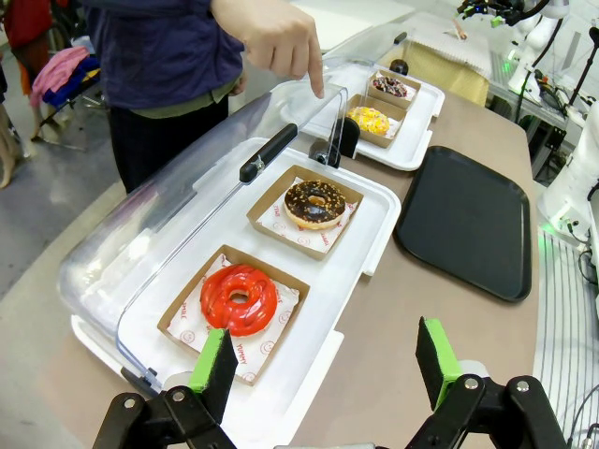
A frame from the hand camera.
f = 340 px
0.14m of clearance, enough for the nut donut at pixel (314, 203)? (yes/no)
yes
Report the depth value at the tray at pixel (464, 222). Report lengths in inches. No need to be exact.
22in
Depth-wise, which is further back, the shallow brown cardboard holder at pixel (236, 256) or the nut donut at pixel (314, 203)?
the nut donut
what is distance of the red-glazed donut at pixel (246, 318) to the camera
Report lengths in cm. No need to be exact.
37cm
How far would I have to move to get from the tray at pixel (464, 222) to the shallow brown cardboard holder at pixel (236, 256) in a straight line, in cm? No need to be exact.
41cm
